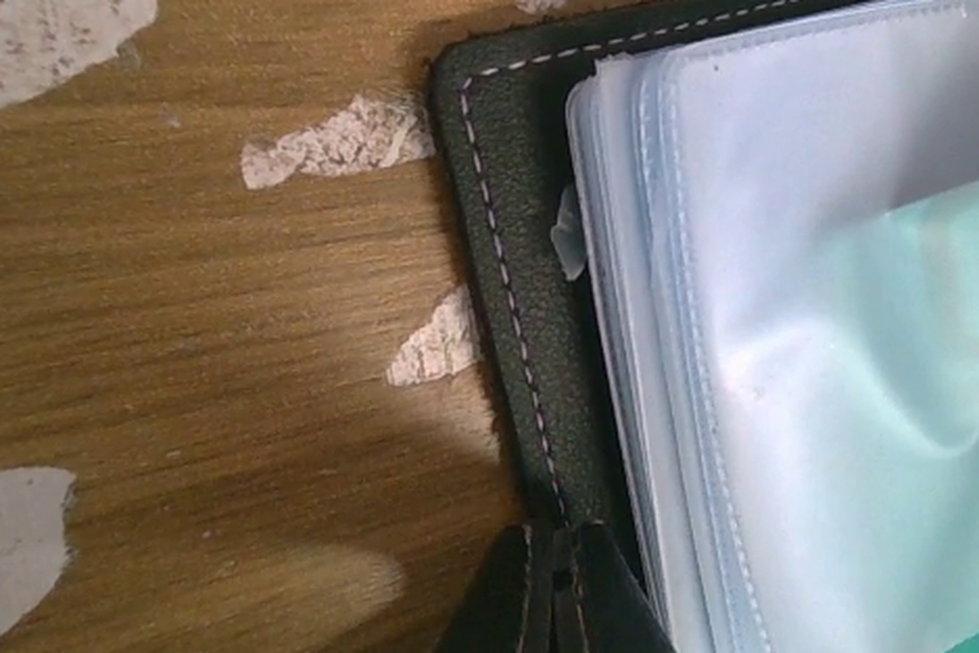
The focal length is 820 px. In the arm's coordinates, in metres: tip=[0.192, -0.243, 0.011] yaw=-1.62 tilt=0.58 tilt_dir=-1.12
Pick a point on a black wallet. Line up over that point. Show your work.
Black wallet: pixel (502, 297)
Going straight down, the gripper lands at: (538, 562)
Error right in the picture ≈ -0.006 m
Error up in the picture ≈ 0.035 m
Picture right, in the arm's axes = (cos(yaw), sin(yaw)) = (cos(-1.62), sin(-1.62)) = (-0.049, -0.999)
Picture up, in the arm's axes = (-sin(yaw), cos(yaw)) = (0.999, -0.049)
Move = error right × picture right + error up × picture up = -0.006 × (-0.049, -0.999) + 0.035 × (0.999, -0.049) = (0.035, 0.004) m
New position = tip + move = (0.192, -0.243) + (0.035, 0.004) = (0.227, -0.239) m
Distance to move = √(0.035² + 0.004²) = 0.035 m
Lined up to begin with (within 0.02 m)? 0.035 ≥ 0.02, so no
